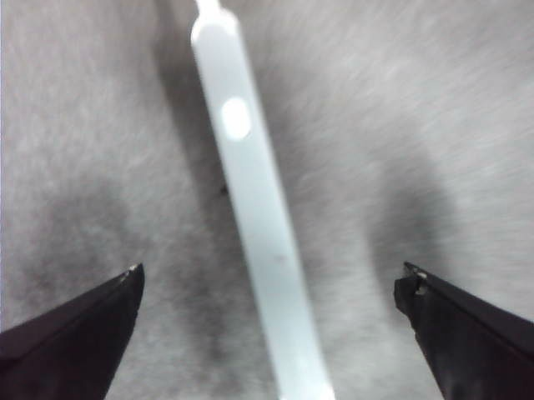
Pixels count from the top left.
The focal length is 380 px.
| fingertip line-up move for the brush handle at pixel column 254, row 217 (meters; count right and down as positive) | (-0.008, -0.009) |
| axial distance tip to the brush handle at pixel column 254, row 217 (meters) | 0.033 |
